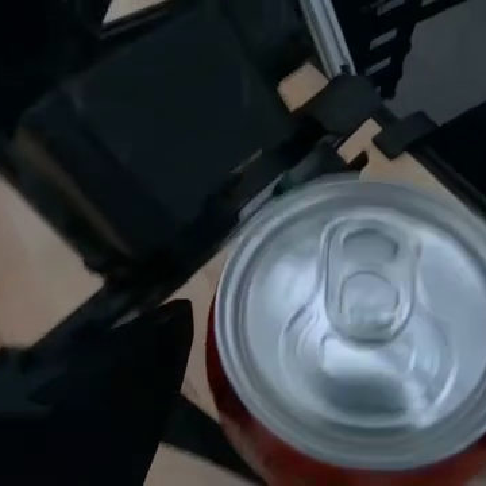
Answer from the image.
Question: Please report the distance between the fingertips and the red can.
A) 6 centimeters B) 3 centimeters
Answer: B)

